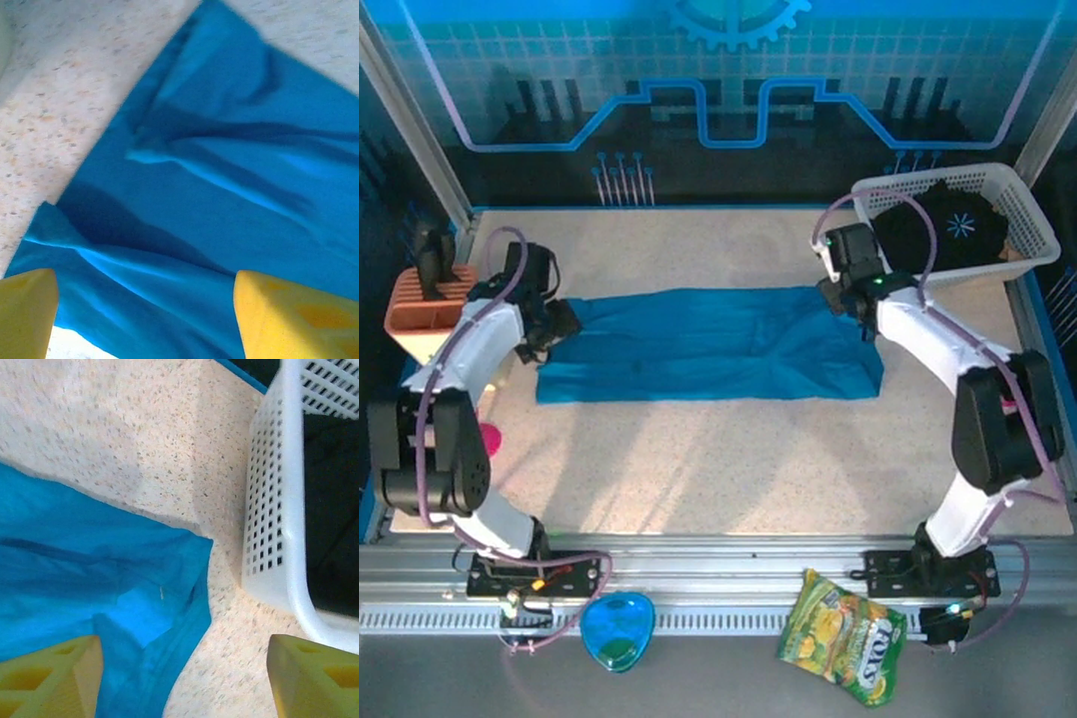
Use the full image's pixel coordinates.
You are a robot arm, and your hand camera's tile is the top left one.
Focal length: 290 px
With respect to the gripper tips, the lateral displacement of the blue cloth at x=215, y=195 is 1.9 in to the right.
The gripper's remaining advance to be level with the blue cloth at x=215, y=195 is 4.0 in.
